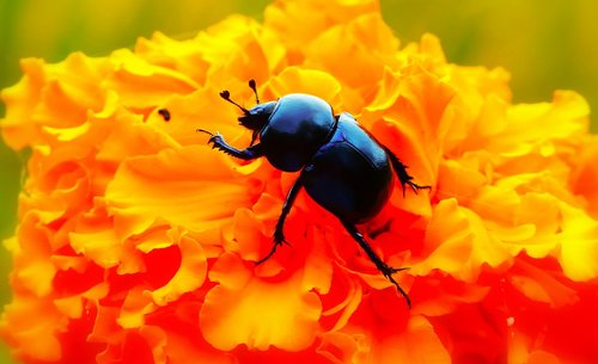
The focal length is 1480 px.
Give me the range from the camera to the insect at pixel (322, 164). 15.4cm
how far apart the insect at pixel (322, 164) and the orange petal at pixel (257, 309) 1.7cm
Distance from point (534, 267) to point (313, 246)? 2.4cm
